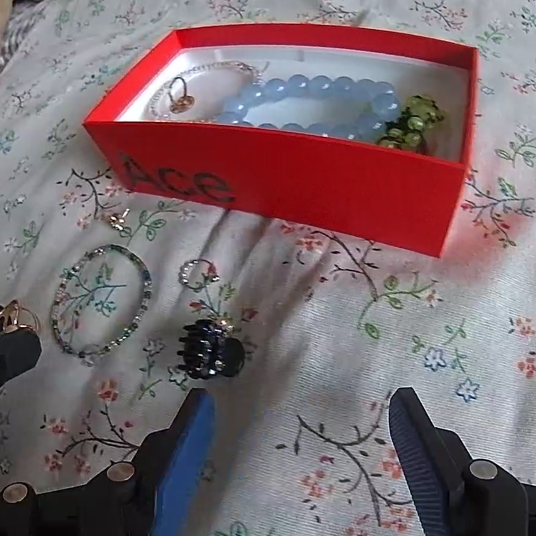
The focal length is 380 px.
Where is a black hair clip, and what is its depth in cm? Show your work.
Pixel: (210, 352)
Opposite edges: (181, 349), (244, 349)
Size in the image = 244 − 181 = 63 px
Actual size ≈ 2.6 cm
Distance = focal length × actual size / size in the image = 380 × 2.6 / 63 = 15.7 cm
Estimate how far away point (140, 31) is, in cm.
32.5
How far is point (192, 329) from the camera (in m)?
0.145
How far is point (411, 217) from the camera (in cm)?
14.3
